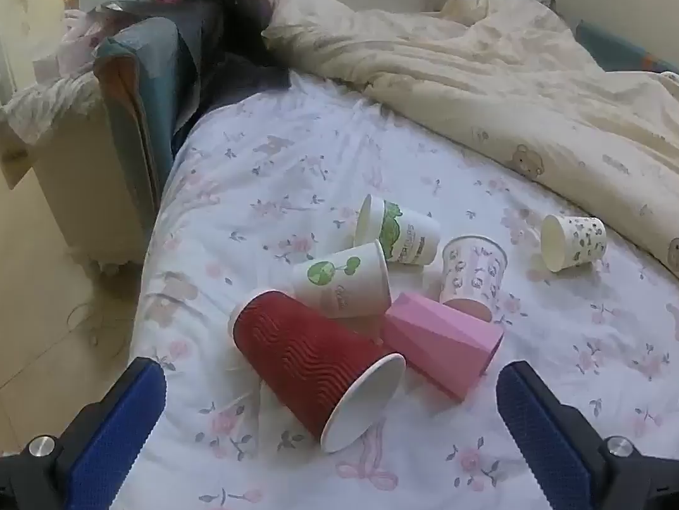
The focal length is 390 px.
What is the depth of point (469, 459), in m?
0.264
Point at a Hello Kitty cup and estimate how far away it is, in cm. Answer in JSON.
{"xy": [473, 260], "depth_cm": 35.0}
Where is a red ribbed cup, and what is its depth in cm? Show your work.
Pixel: (304, 354)
Edge pixels: (276, 394), (347, 329)
Apparent span = √((347 - 276)² + (394 - 329)²) = 96 px
Real span ≈ 6.9 cm
Distance from the camera = focal length · real span / apparent span = 390 · 6.9 / 96 = 28.0 cm
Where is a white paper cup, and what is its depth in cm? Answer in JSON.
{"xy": [572, 240], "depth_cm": 38.6}
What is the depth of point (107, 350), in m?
0.842
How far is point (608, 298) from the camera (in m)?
0.384
